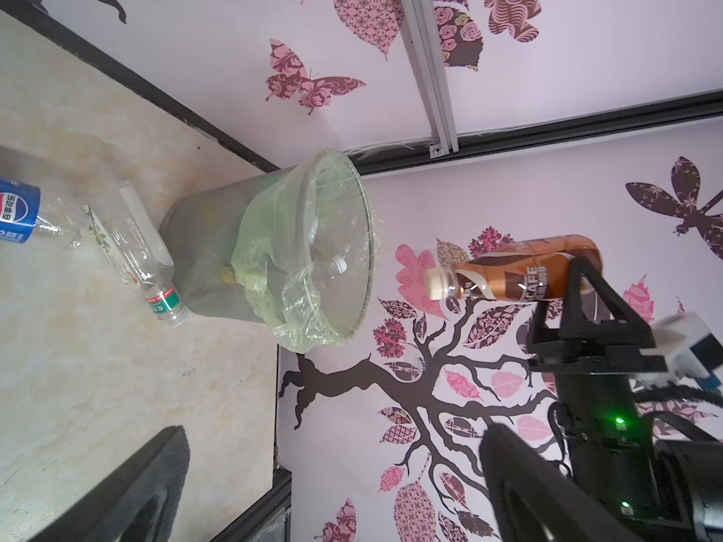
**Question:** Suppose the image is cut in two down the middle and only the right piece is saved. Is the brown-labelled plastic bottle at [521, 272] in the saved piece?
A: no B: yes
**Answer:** B

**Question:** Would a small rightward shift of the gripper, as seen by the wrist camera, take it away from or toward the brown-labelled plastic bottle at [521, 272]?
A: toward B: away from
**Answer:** A

